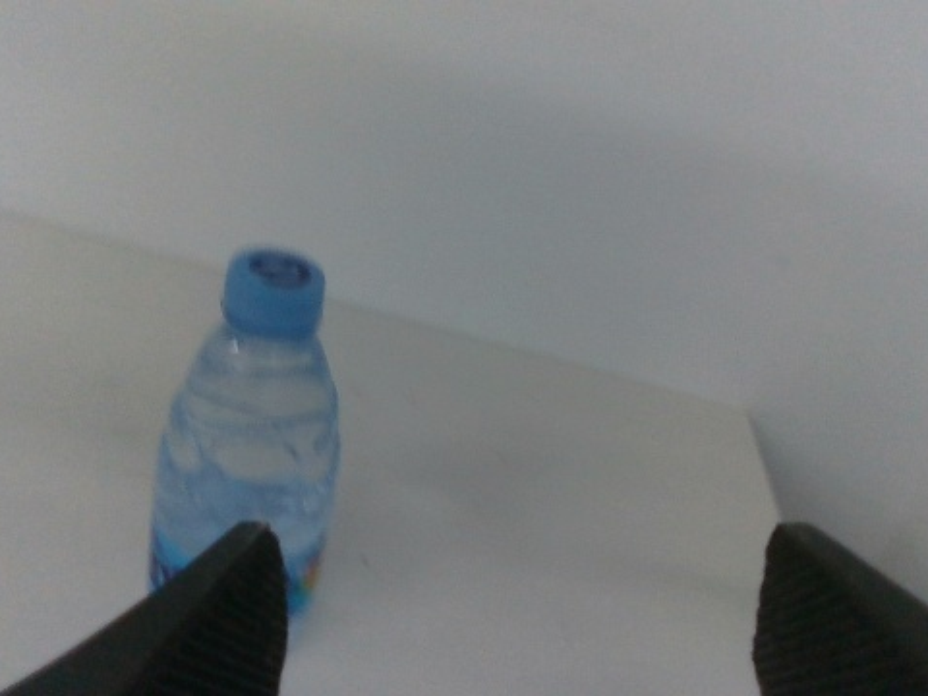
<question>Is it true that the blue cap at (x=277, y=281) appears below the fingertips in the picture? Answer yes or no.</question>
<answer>No</answer>
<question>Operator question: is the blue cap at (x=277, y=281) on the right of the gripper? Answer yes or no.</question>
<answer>No</answer>
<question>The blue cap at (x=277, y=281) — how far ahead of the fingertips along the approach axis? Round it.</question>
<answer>18 cm</answer>
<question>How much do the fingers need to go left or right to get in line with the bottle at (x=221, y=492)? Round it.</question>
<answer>10 cm to the left</answer>
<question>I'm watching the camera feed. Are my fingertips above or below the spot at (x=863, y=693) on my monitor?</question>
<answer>Above</answer>
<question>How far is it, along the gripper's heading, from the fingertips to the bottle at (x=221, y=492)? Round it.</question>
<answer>17 cm</answer>
